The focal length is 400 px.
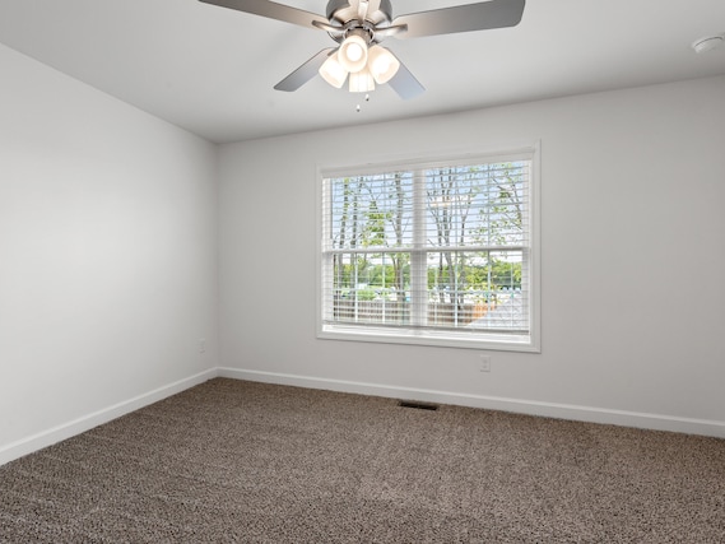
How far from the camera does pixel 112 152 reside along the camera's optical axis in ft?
9.82

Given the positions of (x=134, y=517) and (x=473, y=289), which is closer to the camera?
(x=134, y=517)

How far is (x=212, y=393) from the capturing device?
3.60m

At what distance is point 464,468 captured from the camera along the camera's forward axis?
2346 millimetres

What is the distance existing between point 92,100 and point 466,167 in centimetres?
291

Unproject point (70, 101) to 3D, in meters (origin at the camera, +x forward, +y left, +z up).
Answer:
(2.66, 1.99, 1.16)

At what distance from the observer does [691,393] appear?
286cm

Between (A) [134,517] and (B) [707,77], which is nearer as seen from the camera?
(A) [134,517]

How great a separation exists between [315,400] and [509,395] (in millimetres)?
1592

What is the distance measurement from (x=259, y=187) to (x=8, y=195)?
203 cm

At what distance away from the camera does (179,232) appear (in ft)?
12.0

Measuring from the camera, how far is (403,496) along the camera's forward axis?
204cm

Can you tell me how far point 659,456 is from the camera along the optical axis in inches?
98.7

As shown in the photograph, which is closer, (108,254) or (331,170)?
(108,254)

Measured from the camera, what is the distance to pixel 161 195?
3457 mm

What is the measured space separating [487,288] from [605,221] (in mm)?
978

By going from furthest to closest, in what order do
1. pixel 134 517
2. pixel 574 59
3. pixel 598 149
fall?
pixel 598 149 > pixel 574 59 > pixel 134 517

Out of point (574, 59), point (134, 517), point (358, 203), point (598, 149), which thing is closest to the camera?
point (134, 517)

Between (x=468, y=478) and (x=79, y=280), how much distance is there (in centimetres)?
283

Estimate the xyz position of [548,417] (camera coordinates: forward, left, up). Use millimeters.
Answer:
(3132, -1423, -1115)

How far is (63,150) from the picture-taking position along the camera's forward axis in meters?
2.62

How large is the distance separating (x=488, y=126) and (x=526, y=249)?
40.7 inches

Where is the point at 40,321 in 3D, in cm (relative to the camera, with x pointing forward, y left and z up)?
(248, 205, -32)
